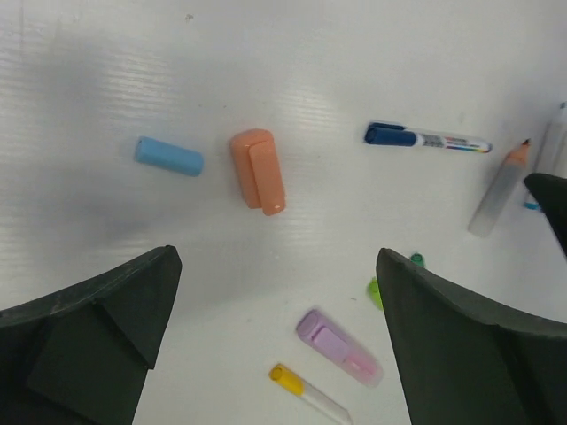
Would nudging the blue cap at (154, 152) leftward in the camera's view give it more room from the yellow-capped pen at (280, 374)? yes
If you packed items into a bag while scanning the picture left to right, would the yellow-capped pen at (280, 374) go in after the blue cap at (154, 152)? yes
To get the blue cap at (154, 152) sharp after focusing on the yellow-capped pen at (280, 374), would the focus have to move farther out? no
